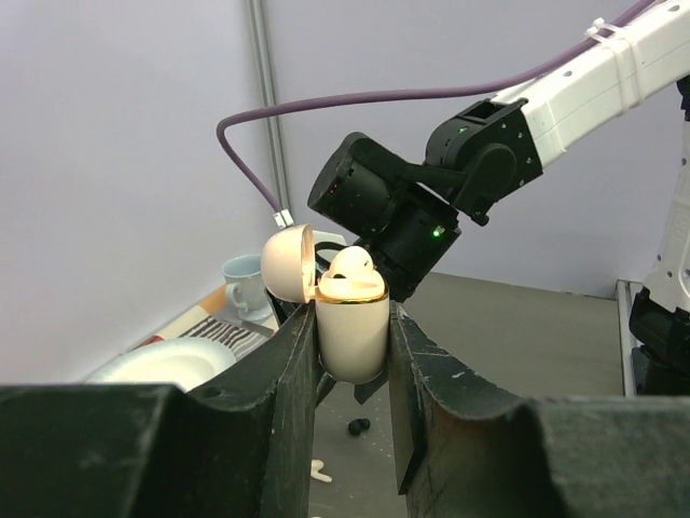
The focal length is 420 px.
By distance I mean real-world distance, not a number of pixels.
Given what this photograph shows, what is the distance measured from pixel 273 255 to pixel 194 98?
0.77 metres

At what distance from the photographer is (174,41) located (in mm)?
727

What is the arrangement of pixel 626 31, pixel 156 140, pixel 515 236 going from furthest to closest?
pixel 515 236 → pixel 156 140 → pixel 626 31

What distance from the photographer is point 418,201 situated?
12.62 inches

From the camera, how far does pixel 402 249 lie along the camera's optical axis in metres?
0.33

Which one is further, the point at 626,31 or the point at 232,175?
the point at 232,175

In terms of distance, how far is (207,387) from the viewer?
78mm

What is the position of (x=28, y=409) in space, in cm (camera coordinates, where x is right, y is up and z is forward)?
(-2.5, -1.2, 3.3)

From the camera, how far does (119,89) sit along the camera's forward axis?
0.65m

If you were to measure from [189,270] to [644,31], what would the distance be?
0.77 metres

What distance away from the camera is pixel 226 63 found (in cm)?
83.7

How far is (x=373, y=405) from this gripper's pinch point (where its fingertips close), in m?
0.43

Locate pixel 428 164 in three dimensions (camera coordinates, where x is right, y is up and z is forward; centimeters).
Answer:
(6.4, 7.8, 34.7)

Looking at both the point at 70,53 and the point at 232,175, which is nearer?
the point at 70,53

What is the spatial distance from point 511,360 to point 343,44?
65.3 centimetres

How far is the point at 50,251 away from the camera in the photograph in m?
0.60

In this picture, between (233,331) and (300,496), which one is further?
(233,331)

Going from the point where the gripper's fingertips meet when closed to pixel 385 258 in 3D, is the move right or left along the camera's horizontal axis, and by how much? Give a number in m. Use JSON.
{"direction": "right", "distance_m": 0.027}

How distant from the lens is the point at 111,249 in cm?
67.8

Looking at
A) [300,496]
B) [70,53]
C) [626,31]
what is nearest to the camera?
[300,496]

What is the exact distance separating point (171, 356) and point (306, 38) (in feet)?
2.16

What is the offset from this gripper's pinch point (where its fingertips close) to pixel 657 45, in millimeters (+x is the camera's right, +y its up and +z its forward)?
(221, 174, 152)

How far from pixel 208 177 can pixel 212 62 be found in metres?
0.22

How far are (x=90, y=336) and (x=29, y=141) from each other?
11.79 inches

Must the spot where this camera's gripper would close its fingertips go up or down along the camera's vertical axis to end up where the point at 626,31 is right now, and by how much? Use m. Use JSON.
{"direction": "up", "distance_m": 0.186}

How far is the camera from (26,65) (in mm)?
543

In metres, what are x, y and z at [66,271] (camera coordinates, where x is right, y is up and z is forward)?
(-0.422, -0.018, 0.619)
